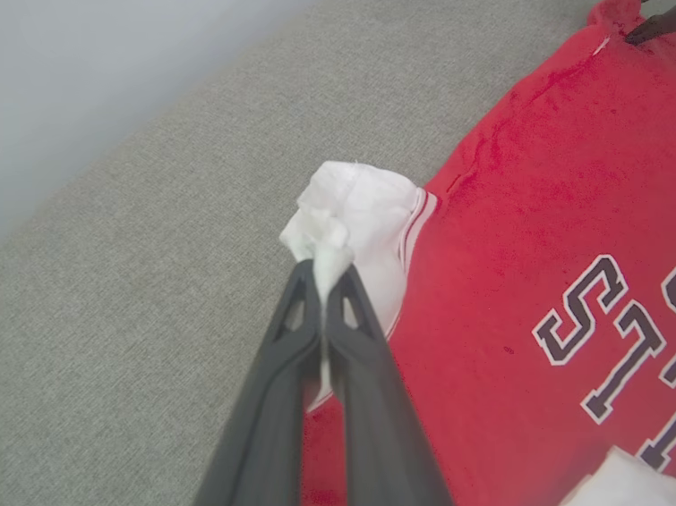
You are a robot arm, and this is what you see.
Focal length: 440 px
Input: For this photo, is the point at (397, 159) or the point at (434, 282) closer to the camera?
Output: the point at (434, 282)
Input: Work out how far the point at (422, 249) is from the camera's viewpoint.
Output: ~25.6 cm
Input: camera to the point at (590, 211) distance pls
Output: ~26.1 cm
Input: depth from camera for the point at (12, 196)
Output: ~43.8 cm
